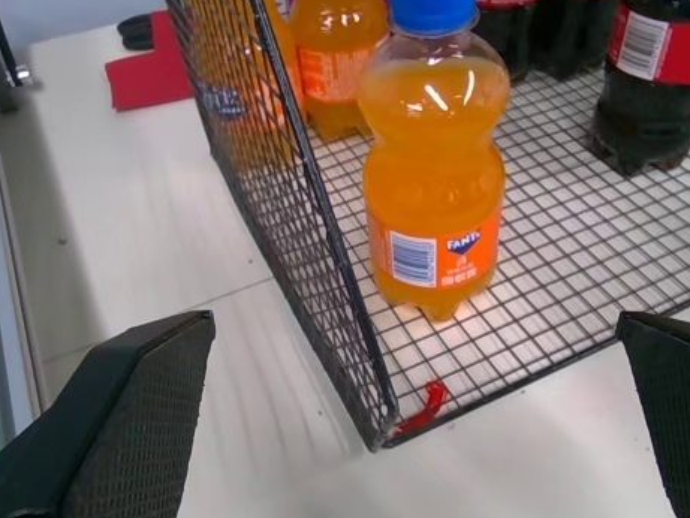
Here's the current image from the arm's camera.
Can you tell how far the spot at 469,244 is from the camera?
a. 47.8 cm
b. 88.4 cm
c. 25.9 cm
c
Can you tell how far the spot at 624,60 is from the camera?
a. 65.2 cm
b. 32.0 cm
b
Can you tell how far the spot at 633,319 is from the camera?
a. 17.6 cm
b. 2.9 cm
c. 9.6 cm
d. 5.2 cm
c
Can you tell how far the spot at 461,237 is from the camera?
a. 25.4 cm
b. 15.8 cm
a
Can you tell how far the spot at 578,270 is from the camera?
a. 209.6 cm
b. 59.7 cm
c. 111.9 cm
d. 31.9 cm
d
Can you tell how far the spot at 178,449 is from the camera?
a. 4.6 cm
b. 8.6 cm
b
